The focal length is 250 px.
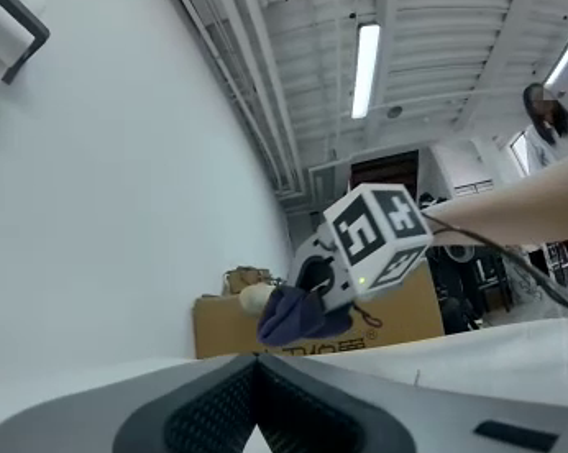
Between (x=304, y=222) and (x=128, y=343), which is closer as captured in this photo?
(x=128, y=343)

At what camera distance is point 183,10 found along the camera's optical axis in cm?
127.3

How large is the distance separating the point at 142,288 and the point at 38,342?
31.7 centimetres

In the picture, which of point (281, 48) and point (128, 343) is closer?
point (128, 343)

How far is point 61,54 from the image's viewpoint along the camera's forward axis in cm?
39.9

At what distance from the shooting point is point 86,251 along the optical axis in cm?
43.8

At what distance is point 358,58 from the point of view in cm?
178.5

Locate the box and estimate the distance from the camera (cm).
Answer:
[225,332], 76.1 cm

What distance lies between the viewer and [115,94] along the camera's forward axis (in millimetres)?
606

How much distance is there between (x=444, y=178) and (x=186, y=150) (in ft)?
10.37

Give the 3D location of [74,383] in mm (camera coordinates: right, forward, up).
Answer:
(-249, 206, -192)

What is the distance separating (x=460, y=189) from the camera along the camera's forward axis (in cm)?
291.1

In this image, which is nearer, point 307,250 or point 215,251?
point 307,250

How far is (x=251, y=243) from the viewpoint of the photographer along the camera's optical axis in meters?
1.79

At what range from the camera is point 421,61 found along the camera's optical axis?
2.09 meters

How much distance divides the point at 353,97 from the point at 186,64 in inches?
62.93

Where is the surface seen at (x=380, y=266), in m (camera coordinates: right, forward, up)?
(0.079, 0.199, -0.033)

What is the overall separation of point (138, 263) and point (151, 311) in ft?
0.46
